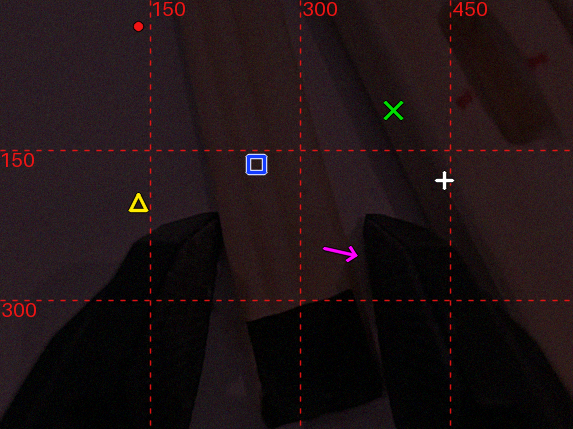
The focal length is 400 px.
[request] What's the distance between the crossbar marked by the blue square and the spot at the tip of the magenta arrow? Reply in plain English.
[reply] roughly 3.6 cm
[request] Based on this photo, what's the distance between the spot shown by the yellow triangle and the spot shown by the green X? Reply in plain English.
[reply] Close to 7.3 cm.
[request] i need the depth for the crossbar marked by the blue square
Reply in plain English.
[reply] Close to 10.1 cm.
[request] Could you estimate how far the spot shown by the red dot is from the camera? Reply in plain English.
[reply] About 12.2 cm.
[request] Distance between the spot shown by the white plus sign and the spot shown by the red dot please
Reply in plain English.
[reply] About 10.0 cm, straight-line.
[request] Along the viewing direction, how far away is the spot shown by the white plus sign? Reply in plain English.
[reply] Its depth is about 9.3 cm.
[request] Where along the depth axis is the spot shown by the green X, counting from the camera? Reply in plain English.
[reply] Maybe 10.5 cm.
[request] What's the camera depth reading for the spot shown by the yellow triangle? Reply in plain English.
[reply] About 10.9 cm.
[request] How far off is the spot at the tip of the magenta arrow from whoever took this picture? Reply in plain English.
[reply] 10.8 cm, roughly.
